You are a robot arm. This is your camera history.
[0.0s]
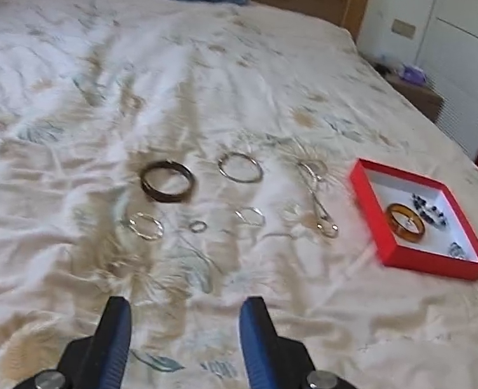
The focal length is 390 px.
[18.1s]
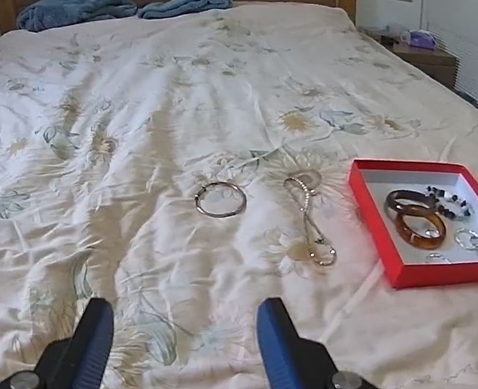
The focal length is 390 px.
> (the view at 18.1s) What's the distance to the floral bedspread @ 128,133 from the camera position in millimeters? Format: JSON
{"value_mm": 683}
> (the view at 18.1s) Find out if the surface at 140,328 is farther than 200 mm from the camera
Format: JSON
{"value": true}
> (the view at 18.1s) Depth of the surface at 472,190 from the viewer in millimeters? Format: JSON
{"value_mm": 529}
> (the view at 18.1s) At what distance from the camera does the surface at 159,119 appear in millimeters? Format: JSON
{"value_mm": 707}
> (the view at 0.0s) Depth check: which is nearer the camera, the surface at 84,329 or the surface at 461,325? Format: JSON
{"value": "surface at 84,329"}
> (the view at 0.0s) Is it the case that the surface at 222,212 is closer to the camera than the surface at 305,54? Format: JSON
{"value": true}
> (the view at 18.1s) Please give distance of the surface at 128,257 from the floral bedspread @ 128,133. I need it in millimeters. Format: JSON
{"value_mm": 307}
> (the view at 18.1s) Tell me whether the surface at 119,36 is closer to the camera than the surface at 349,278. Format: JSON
{"value": false}
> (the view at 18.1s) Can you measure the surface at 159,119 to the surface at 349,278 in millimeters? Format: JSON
{"value_mm": 458}
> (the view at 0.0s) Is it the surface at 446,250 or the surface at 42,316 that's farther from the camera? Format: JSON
{"value": "surface at 446,250"}
